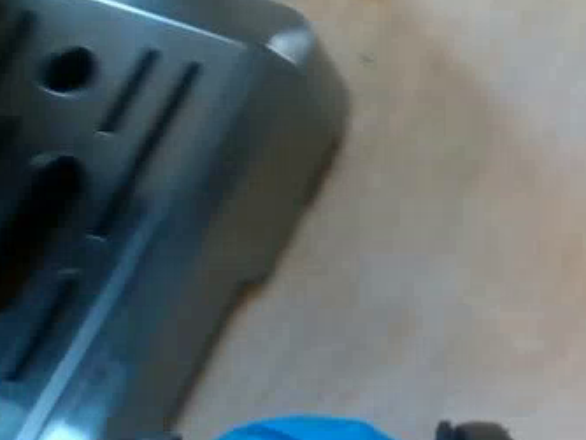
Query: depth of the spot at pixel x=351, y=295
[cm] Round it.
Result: About 35 cm.
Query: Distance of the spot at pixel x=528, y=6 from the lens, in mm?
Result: Close to 399 mm.
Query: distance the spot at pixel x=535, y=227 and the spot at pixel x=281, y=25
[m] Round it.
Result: approx 0.11 m
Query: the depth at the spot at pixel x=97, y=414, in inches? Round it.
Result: Estimated at 11 in.
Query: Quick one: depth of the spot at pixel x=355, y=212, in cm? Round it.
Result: I'd say 37 cm.
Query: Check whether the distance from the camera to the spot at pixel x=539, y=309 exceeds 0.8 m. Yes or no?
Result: No.
